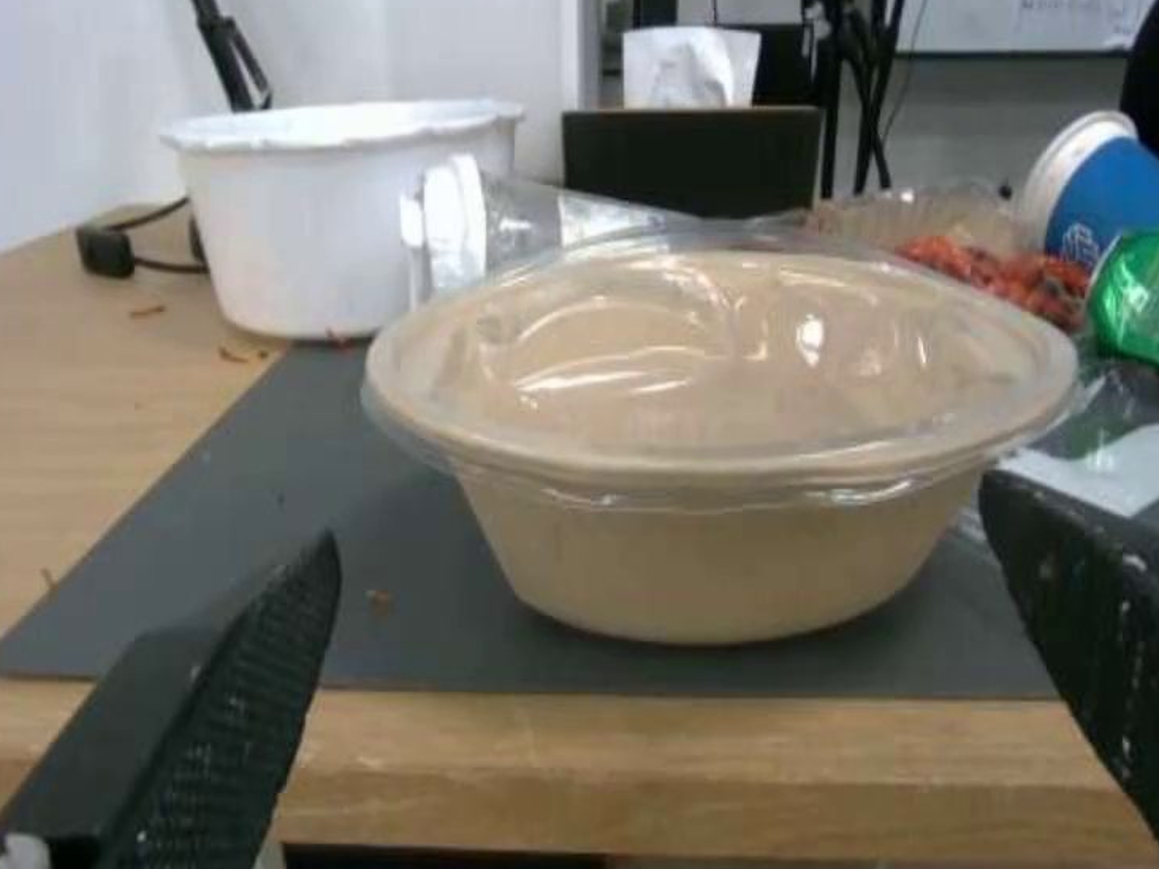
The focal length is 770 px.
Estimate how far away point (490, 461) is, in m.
0.185
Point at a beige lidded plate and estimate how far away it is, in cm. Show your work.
Position in the image: (718, 420)
Endpoints: (715, 243), (732, 643)
Size in pixels = √((732 - 715)² + (643 - 243)²) = 400 px
Actual size ≈ 12.8 cm
Distance from the camera = focal length × actual size / size in pixels = 770 × 12.8 / 400 = 24.6 cm
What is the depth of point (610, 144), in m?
0.668
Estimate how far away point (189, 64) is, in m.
0.764
